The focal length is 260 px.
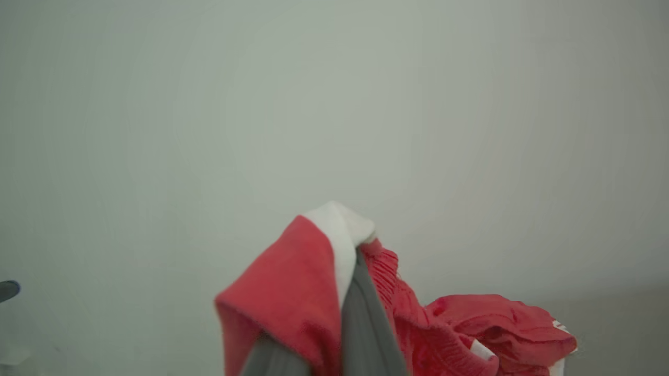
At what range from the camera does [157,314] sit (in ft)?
2.265

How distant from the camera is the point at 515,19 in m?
0.464

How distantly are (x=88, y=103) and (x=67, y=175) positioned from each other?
201 millimetres

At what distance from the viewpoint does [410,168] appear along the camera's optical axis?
0.549 metres

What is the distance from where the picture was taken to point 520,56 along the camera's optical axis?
18.77 inches

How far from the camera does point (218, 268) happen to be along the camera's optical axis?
644 millimetres

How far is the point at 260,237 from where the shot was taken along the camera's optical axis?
2.025 feet

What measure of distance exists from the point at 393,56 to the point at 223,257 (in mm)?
602

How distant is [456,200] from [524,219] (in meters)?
0.155

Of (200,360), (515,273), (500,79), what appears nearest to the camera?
(500,79)

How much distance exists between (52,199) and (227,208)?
0.509 meters

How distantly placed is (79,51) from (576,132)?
1.128 meters

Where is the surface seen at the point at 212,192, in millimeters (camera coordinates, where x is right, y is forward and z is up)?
(-282, 608, 39)

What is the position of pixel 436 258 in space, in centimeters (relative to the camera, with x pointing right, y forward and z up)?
(24.6, 58.3, -11.7)

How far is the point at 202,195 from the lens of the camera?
0.612m

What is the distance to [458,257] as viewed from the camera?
0.577 m

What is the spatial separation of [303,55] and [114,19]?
0.452 metres

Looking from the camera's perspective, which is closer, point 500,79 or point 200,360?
point 500,79

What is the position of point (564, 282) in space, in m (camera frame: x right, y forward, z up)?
(0.543, 0.559, -0.172)

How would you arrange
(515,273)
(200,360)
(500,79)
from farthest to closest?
(200,360) > (515,273) > (500,79)

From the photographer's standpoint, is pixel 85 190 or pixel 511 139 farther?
pixel 85 190

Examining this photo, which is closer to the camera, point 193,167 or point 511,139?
point 511,139

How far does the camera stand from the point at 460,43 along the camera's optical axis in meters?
0.487
